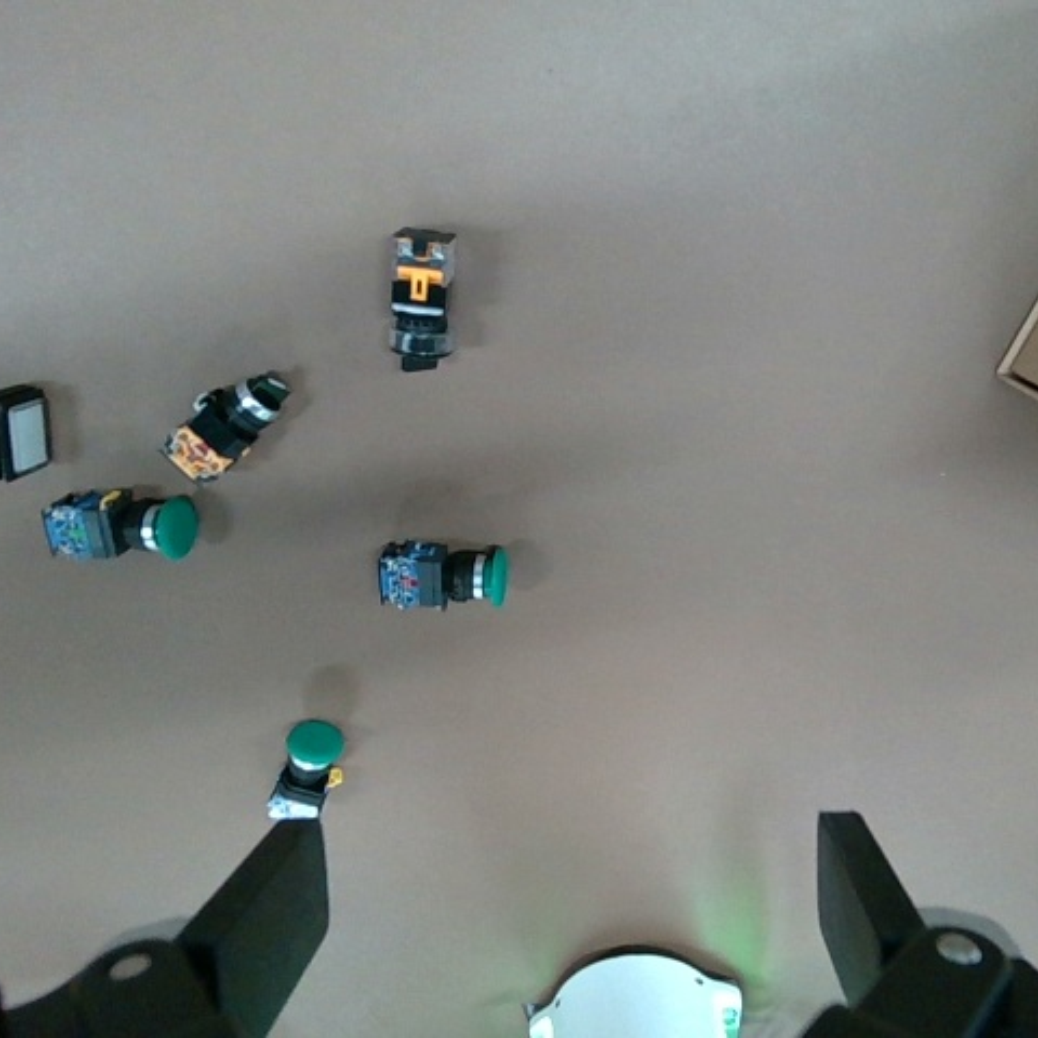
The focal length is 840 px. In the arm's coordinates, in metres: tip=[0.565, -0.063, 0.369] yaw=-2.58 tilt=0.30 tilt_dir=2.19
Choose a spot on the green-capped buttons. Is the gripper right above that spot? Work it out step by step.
Green-capped buttons: pixel (444, 576)
Spot straight below the gripper: (592, 373)
Error right in the picture ≈ -0.096 m
Error up in the picture ≈ -0.123 m
Picture right, in the arm's axes = (cos(yaw), sin(yaw)) = (cos(-2.58), sin(-2.58)) = (-0.846, -0.533)
Picture up, in the arm's axes = (-sin(yaw), cos(yaw)) = (0.533, -0.846)
Move = error right × picture right + error up × picture up = -0.096 × (-0.846, -0.533) + (-0.123) × (0.533, -0.846) = (0.016, 0.155) m
Target = tip + move = (0.565, -0.063) + (0.016, 0.155) = (0.581, 0.092) m
Length of the move = √(0.016² + 0.155²) = 0.156 m
Lined up (within 0.02 m)? 0.156 ≥ 0.02, so no
